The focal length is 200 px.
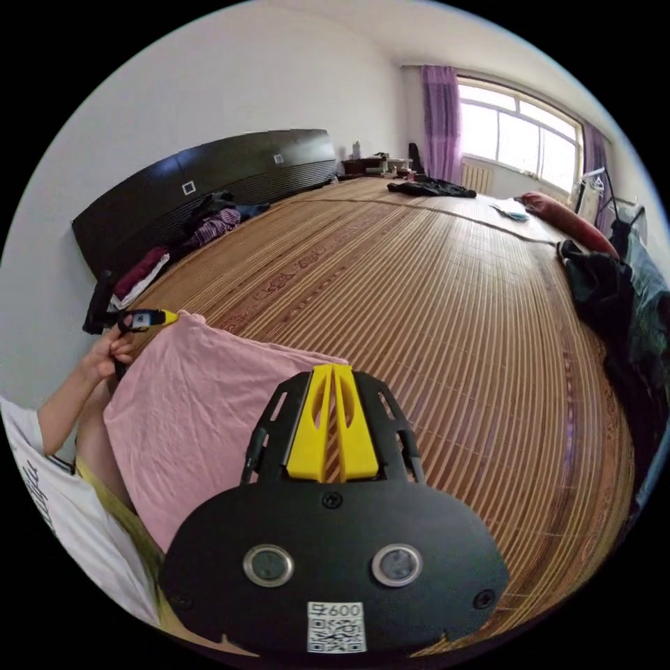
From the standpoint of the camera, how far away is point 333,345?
0.338 metres

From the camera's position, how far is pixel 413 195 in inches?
37.91

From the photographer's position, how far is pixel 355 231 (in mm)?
638

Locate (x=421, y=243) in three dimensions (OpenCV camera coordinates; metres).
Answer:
(0.281, -0.307, 0.530)

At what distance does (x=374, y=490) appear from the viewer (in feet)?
0.152

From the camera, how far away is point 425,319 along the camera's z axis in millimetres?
342

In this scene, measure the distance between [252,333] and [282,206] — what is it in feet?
3.822

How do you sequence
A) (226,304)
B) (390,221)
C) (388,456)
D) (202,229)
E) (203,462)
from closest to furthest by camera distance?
1. (388,456)
2. (203,462)
3. (226,304)
4. (390,221)
5. (202,229)

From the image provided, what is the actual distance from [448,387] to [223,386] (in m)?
0.340

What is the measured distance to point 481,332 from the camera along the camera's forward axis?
302 mm

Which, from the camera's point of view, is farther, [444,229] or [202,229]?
[202,229]

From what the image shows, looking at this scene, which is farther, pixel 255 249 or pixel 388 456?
pixel 255 249

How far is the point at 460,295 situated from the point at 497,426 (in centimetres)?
28.0

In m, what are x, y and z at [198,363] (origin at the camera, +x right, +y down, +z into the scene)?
(-0.242, 0.039, 0.312)

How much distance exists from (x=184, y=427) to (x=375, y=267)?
1.705 ft

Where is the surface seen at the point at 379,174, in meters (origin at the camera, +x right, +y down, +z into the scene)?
(0.595, -2.070, 1.879)

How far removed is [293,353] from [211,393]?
5.83 inches

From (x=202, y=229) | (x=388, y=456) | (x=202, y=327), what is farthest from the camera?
(x=202, y=229)

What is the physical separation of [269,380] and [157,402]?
9.75 inches

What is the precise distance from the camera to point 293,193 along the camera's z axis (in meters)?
1.723

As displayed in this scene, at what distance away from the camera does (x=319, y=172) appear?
184.4 centimetres

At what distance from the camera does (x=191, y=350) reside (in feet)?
1.110

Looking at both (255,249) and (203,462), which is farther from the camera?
(255,249)
